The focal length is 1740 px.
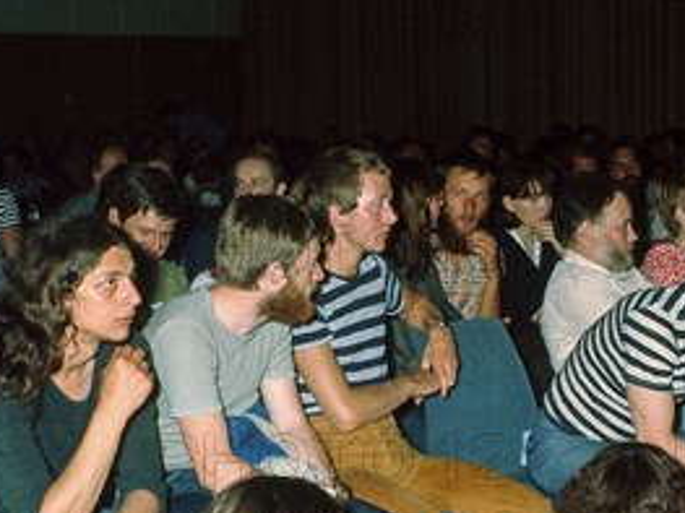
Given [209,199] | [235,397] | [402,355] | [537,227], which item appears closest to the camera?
[235,397]

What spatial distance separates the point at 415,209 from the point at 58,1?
827 cm

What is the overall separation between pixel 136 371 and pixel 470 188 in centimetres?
244

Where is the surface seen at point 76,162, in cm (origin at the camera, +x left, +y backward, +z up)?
(192, -1270, 68)

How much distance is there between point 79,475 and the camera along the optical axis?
3259mm

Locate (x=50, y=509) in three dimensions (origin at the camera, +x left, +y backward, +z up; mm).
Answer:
(545, -3265, -473)

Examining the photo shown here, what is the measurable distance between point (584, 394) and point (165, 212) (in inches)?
54.7

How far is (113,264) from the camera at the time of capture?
3.43m

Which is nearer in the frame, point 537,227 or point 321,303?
point 321,303

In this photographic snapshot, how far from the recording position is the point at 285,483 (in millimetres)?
2659

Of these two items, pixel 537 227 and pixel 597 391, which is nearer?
pixel 597 391

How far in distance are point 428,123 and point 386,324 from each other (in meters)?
9.48

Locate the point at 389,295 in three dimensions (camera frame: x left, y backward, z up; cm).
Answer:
(-12, -435, -10)

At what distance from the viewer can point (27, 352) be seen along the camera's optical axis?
3.36 meters

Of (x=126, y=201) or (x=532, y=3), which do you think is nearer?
(x=126, y=201)

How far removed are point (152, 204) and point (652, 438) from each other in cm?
164

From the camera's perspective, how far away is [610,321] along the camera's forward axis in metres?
3.90

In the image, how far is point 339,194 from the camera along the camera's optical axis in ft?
13.8

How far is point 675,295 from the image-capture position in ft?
12.3

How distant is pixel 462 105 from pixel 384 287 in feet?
30.5

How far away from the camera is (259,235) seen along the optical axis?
12.1 feet

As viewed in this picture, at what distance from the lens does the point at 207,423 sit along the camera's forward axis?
11.8 feet

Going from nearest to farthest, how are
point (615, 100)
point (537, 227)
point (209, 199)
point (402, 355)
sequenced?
point (402, 355)
point (537, 227)
point (209, 199)
point (615, 100)
